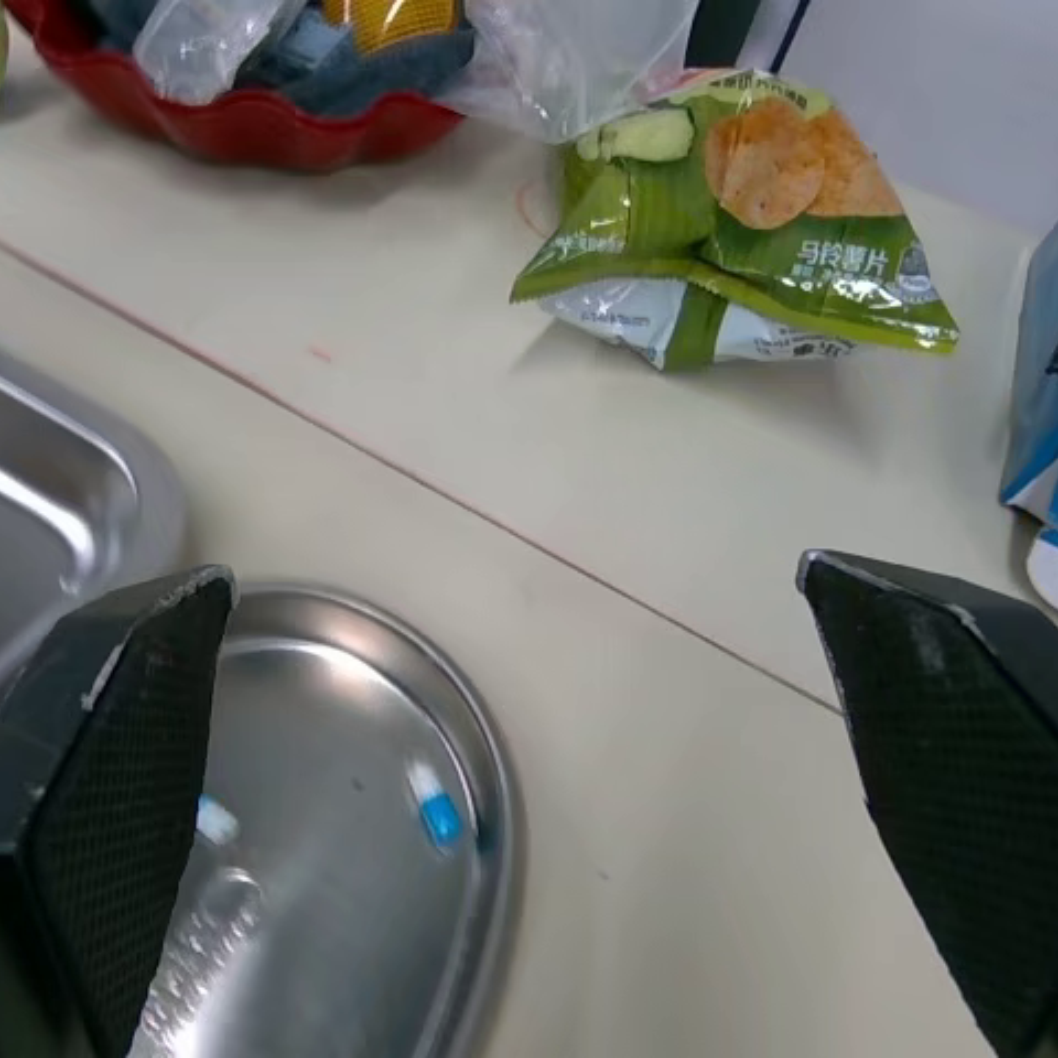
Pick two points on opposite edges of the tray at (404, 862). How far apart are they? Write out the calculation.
Actual span ≈ 6.6 cm
Opposite edges: (239, 825), (514, 888)
Apparent span = √((514 - 239)² + (888 - 825)²) = 282 px
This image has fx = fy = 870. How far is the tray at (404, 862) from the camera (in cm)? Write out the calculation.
Depth = focal length × actual span / apparent span = 870 × 6.6 / 282 = 20.4 cm
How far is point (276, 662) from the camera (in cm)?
22.5
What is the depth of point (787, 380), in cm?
36.2
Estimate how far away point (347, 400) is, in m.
0.31
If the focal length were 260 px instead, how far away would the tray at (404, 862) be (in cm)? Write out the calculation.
Depth = focal length × actual span / apparent span = 260 × 6.6 / 282 = 6.1 cm
